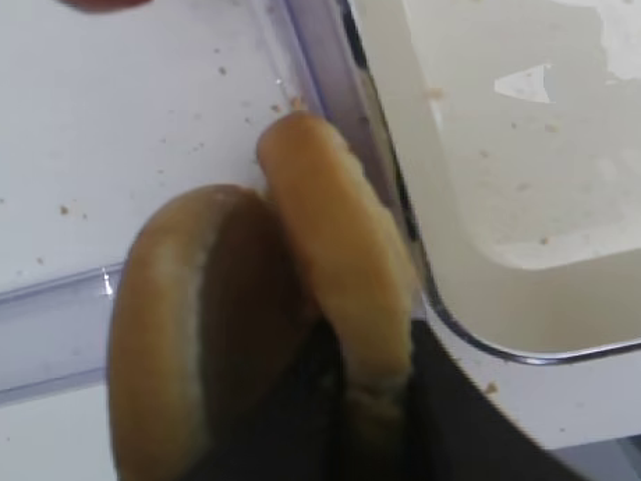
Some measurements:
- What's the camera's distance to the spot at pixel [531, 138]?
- approx. 157 millimeters
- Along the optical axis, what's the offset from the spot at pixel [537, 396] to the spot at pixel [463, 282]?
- approx. -36 millimeters
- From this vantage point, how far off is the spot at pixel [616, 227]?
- approx. 168 millimeters
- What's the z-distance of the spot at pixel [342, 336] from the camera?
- approx. 95 millimeters
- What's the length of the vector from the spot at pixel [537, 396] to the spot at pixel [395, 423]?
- approx. 126 millimeters
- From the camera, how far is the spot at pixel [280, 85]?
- approx. 159 millimeters
